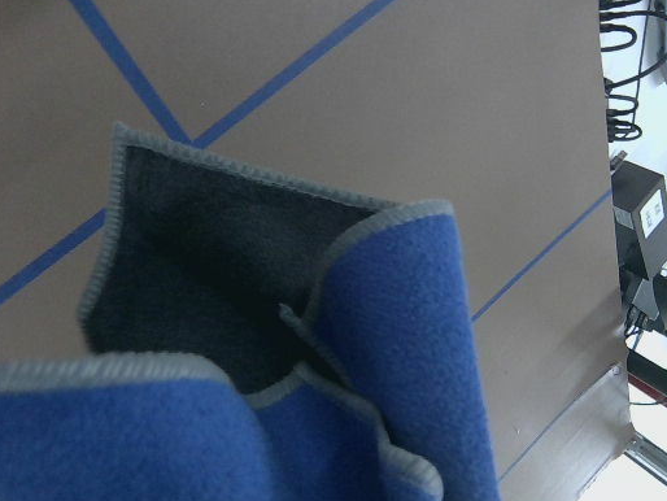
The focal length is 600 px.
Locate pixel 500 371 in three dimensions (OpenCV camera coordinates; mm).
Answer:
(224, 163, 803)

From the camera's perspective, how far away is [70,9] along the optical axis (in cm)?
33.0

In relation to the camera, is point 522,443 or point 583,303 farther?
point 522,443

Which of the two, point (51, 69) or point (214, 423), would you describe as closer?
point (214, 423)

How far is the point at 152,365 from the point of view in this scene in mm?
97

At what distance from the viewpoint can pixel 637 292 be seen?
1.069m

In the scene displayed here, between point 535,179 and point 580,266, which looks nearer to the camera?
point 535,179

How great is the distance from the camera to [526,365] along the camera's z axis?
2.761ft

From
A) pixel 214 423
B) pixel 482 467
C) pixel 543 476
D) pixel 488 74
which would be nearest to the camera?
pixel 214 423

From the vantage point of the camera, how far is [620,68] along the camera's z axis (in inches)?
30.49

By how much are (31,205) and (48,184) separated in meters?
0.016

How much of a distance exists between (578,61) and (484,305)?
0.288m

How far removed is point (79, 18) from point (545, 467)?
40.83 inches

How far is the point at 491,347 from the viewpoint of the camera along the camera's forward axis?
759 millimetres

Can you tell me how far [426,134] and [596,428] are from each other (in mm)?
862

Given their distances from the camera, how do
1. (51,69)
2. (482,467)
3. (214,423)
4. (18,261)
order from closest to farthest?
(214,423)
(482,467)
(51,69)
(18,261)

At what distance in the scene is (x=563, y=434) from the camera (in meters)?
1.046

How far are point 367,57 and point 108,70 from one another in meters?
0.188

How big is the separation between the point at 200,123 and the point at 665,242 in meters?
0.911

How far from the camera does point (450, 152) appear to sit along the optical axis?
55.1 cm

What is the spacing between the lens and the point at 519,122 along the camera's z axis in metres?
0.586

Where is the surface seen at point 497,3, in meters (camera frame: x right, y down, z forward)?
(0.138, -0.208, 0.497)

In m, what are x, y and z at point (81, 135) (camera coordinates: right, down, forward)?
(-0.149, -0.068, 0.364)
